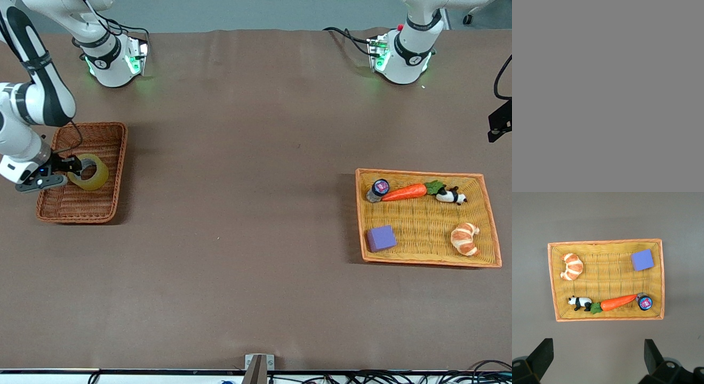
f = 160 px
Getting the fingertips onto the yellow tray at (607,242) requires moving 6mm right, 192mm up and 385mm forward.
